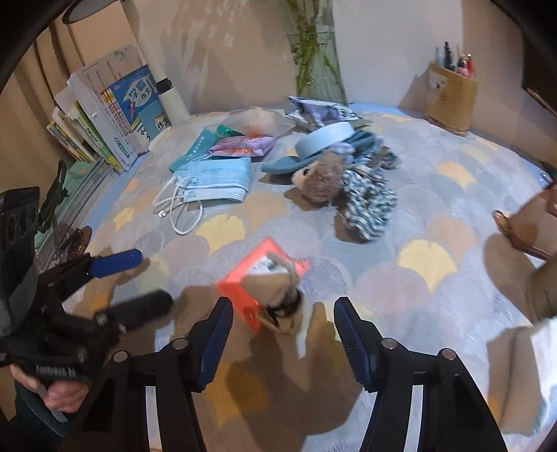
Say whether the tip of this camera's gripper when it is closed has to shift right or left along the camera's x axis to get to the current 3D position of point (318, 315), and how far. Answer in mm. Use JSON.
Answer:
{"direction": "right", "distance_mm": 26}

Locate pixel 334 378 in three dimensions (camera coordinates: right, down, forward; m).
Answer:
(0.036, 0.089, 0.121)

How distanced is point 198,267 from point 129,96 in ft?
1.507

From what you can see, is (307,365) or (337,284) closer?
(307,365)

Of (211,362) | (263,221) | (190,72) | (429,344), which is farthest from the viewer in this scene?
(190,72)

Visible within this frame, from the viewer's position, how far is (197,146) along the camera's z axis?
30.7 cm

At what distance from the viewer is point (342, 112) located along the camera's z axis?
0.227m

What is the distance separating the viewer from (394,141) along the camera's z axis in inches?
9.36

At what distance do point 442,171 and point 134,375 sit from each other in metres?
0.324

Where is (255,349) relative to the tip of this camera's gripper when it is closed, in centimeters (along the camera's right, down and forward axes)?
(-1.9, 3.9, 1.3)

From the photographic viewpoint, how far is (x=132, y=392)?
0.048 m

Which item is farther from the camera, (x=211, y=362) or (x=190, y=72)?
(x=190, y=72)

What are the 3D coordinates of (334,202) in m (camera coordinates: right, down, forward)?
(0.052, -0.042, 0.200)

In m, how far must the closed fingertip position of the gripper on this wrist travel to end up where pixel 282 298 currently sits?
0.010

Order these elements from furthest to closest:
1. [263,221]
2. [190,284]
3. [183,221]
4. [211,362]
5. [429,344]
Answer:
[183,221]
[263,221]
[190,284]
[429,344]
[211,362]

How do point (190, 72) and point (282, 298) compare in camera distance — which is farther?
point (190, 72)

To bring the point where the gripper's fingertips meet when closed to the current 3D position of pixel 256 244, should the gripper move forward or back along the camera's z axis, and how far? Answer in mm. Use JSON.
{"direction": "forward", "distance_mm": 62}

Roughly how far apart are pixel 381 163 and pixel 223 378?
25.6 cm

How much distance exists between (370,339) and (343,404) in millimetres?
74

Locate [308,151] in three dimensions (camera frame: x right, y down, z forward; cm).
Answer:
(2.7, -9.2, 19.3)

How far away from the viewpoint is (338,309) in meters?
0.106

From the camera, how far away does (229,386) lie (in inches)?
5.09

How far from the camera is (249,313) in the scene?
144 millimetres

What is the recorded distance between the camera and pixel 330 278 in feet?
0.527

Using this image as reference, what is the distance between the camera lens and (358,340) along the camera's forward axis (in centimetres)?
7.8

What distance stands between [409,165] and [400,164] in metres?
0.013

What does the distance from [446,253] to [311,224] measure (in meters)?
0.129
